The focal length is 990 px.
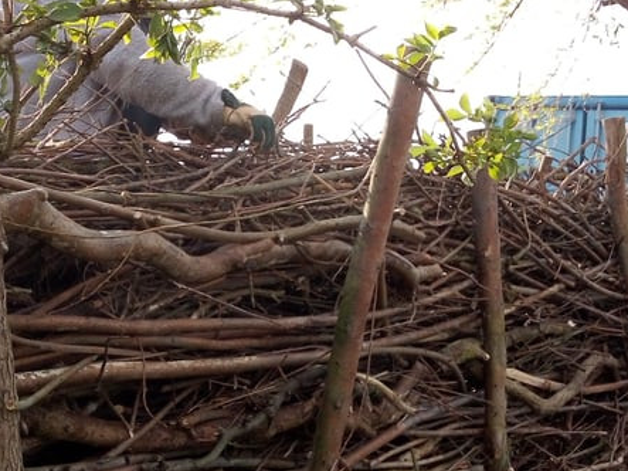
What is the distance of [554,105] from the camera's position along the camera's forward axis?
4.93m

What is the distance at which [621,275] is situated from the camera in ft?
12.2

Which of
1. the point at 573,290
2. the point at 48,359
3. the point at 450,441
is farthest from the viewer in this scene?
the point at 573,290

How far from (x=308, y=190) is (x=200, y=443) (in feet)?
2.66

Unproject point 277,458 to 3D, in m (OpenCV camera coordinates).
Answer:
(-0.10, 0.58, 2.60)

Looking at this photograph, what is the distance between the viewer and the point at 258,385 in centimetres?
255

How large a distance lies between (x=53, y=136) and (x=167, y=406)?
0.83m

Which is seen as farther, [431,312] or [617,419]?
[617,419]

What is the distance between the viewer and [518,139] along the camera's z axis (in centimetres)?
233

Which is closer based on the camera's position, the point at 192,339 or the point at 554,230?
the point at 192,339

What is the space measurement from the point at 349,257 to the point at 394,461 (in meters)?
0.60

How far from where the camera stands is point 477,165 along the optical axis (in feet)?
7.95

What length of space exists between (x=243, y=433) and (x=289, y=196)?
68 cm

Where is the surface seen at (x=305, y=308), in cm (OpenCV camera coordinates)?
(-2, 20, 279)

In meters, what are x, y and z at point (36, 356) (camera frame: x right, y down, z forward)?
(-0.60, 0.26, 2.14)

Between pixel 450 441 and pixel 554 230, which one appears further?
pixel 554 230

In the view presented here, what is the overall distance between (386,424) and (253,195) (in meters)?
0.75

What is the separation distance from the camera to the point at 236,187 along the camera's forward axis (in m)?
2.61

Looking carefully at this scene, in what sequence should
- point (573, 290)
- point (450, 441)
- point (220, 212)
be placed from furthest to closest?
point (573, 290) → point (450, 441) → point (220, 212)

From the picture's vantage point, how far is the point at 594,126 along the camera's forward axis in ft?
33.4

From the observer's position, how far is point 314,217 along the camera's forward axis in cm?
282

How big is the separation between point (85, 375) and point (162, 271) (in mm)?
325

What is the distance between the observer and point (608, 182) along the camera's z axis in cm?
381
